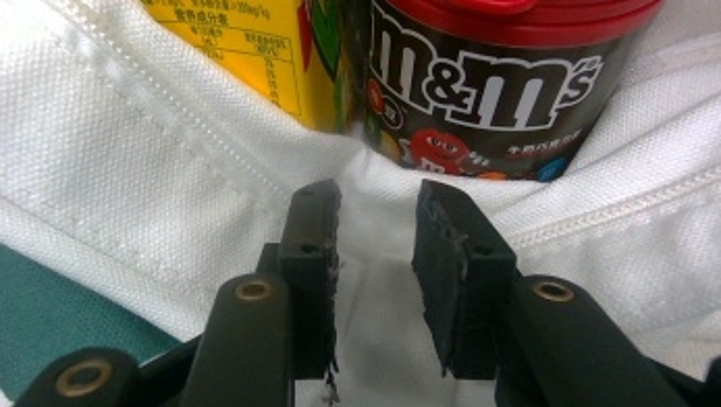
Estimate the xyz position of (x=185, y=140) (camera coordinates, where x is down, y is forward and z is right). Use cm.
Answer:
(-1.3, 8.8, -3.5)

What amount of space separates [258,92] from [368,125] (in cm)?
4.1

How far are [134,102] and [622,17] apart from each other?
0.299ft

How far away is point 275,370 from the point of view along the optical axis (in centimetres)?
5.1

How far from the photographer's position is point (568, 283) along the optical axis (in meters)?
0.068

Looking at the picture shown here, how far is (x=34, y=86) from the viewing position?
0.239ft

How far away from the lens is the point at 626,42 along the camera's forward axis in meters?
0.092

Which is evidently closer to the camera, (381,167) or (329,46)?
(329,46)

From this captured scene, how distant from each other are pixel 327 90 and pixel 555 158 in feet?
0.194

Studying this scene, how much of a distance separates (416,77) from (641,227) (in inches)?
2.25

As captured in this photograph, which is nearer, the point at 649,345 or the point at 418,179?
the point at 649,345

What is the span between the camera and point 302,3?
80 mm

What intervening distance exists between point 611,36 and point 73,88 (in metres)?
0.099

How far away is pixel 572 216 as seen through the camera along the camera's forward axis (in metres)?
0.098

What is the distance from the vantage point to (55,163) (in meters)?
0.076

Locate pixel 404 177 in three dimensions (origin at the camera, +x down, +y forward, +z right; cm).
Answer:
(-0.7, 12.0, 1.1)

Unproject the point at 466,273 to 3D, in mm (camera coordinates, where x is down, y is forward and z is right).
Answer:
(11, 70, 16)

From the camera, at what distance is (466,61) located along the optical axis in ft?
0.297

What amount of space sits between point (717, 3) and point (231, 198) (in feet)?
0.402

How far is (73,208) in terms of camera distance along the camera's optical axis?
8.0 cm
